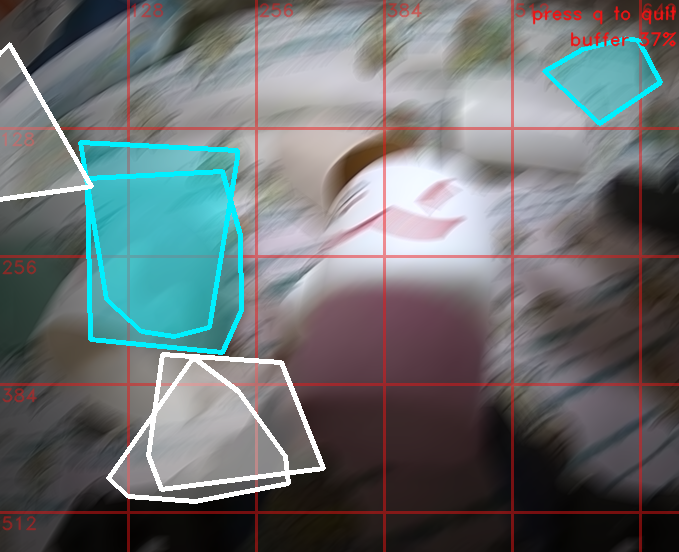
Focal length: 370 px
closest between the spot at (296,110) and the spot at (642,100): The spot at (296,110).
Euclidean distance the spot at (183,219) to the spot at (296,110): 154mm.
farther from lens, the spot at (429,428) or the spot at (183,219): The spot at (183,219).
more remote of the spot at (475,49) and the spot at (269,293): The spot at (475,49).
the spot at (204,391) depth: 171mm.
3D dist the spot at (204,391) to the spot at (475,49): 333mm.
